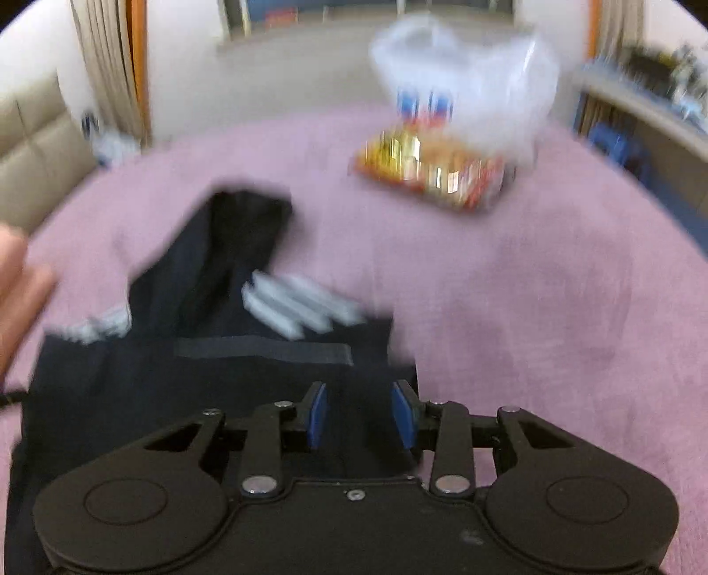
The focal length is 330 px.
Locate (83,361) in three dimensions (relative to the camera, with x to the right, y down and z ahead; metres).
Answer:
(-0.341, 0.066, 0.298)

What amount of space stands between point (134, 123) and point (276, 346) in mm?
1871

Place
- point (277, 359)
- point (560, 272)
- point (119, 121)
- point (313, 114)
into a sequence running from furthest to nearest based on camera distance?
point (119, 121), point (313, 114), point (560, 272), point (277, 359)

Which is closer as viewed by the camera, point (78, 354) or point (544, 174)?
point (78, 354)

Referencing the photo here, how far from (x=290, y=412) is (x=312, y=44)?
172.4 centimetres

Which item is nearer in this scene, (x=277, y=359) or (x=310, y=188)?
(x=277, y=359)

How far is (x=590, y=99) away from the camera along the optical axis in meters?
1.221

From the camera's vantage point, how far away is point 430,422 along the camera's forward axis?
0.093 m

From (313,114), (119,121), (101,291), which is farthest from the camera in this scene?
(119,121)

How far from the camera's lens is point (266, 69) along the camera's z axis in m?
1.272

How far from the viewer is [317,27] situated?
1.143 m

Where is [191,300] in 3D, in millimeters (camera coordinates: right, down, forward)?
(-196, -8, 350)

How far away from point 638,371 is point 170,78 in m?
2.091

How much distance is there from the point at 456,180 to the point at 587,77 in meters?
1.589

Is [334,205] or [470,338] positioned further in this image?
[334,205]

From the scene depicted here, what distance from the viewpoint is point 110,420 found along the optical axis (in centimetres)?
24.4

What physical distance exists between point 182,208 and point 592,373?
2.411 feet

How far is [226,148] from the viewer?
2.685 feet

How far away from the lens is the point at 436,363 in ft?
0.931

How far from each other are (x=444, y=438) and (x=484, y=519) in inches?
1.13

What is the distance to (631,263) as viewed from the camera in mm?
346

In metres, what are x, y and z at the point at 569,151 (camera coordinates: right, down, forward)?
(0.527, -0.394, 0.632)

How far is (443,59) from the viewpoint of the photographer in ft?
1.973
